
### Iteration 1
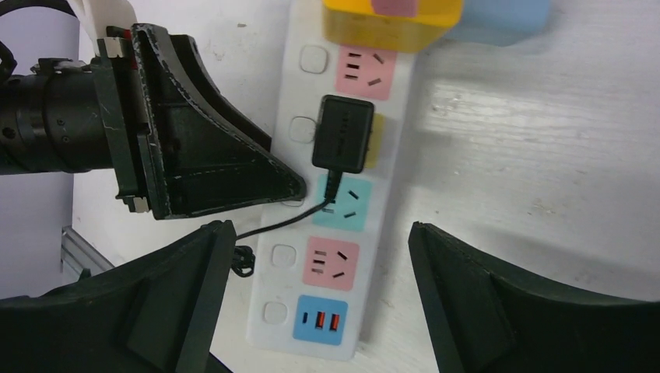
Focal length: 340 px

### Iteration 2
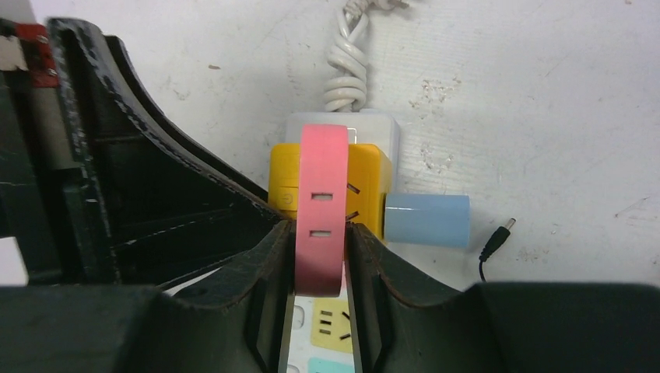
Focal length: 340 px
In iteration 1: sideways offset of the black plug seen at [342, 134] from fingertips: Right: 1.0 centimeters
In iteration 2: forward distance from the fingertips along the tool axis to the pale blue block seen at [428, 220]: 1.5 centimeters
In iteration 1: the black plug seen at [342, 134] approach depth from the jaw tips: 3.9 centimeters
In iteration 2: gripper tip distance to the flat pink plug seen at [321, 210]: 3.2 centimeters
